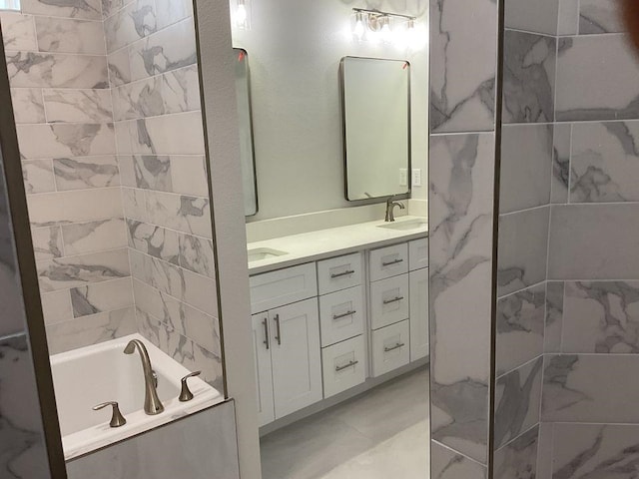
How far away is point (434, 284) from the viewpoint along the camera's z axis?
3.58ft

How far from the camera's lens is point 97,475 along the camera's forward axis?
1.67m

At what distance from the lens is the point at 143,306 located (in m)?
2.49

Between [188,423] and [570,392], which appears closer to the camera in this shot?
[570,392]

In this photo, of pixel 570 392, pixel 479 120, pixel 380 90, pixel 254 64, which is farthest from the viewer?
pixel 380 90

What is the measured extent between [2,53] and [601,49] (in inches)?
39.3

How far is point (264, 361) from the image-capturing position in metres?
2.51

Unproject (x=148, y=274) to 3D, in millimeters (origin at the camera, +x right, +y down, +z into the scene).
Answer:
(-749, 155, 2367)

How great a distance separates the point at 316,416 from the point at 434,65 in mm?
2281

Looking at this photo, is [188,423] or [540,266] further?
[188,423]

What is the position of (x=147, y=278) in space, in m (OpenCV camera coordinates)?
(-0.76, 0.17, 2.39)

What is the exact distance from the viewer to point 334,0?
3.25 meters

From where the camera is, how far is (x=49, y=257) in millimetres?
2361

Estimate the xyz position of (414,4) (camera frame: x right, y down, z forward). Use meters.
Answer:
(0.64, -1.58, 3.64)

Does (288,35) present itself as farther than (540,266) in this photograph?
Yes

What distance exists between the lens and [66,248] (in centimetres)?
239

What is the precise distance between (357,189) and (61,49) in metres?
1.88

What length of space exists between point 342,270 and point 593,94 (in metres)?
1.84

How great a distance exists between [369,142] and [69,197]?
6.24 feet

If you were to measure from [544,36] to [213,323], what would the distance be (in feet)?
4.54

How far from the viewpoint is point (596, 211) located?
3.55ft

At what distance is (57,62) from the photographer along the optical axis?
2.29 meters

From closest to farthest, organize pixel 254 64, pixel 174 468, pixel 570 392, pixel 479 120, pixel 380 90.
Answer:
pixel 479 120, pixel 570 392, pixel 174 468, pixel 254 64, pixel 380 90
